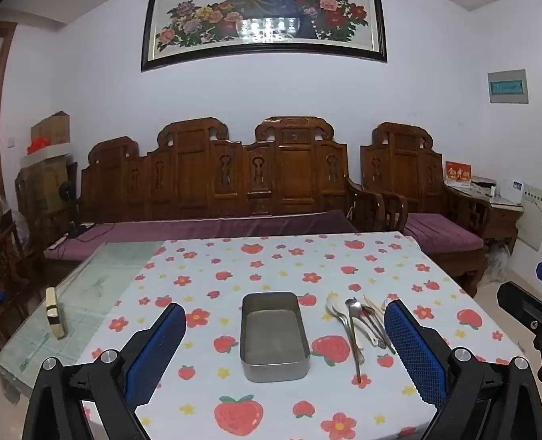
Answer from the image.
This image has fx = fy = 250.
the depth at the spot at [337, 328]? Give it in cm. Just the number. 48.7
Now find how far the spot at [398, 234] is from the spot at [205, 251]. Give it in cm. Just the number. 79.2
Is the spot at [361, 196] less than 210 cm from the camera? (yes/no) yes
